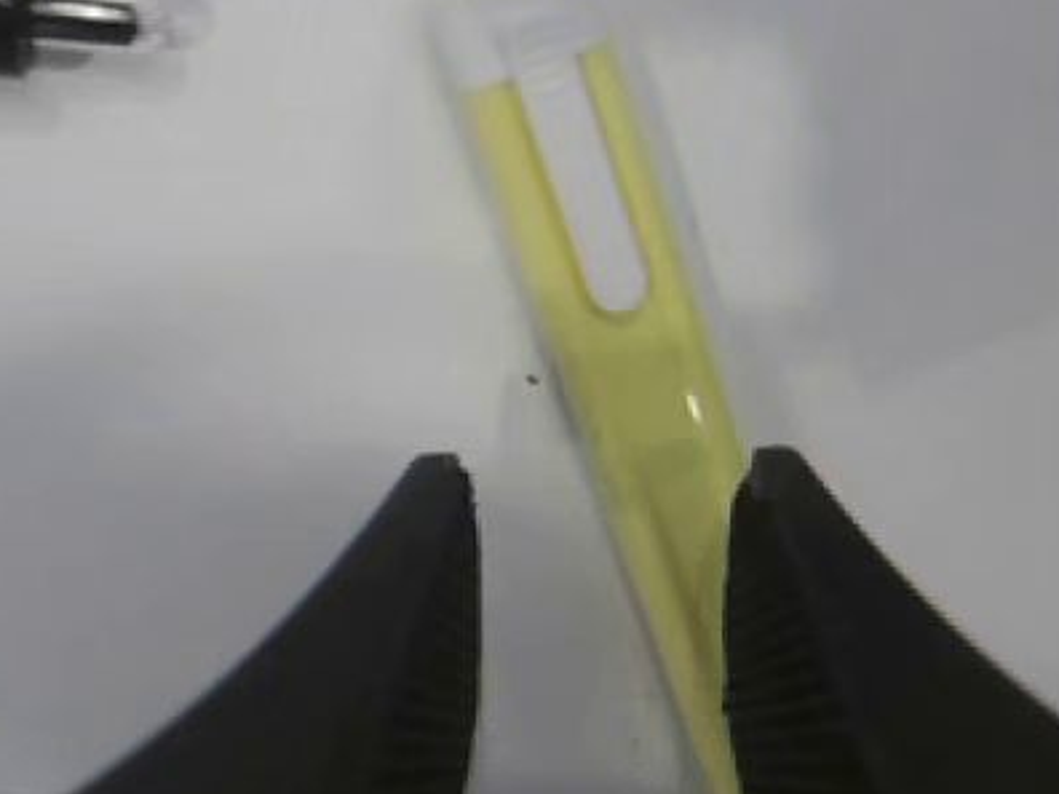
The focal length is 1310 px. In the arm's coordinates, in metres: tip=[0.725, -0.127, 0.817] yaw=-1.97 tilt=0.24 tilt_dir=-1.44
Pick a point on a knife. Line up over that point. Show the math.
Knife: pixel (595, 298)
Going straight down, the gripper lands at: (567, 423)
Error right in the image ≈ 0.003 m
Error up in the image ≈ 0.014 m
Image right, in the arm's axes = (cos(yaw), sin(yaw)) = (cos(-1.97), sin(-1.97)) = (-0.389, -0.921)
Image up, in the arm's axes = (-sin(yaw), cos(yaw)) = (0.921, -0.389)
Move = error right × image right + error up × image up = 0.003 × (-0.389, -0.921) + 0.014 × (0.921, -0.389) = (0.012, -0.008) m
Goal = tip + move = (0.725, -0.127) + (0.012, -0.008) = (0.737, -0.135) m
Distance to move = √(0.012² + (-0.008)²) = 0.014 m
Lined up to begin with (within 0.02 m)? 0.014 < 0.02, so yes
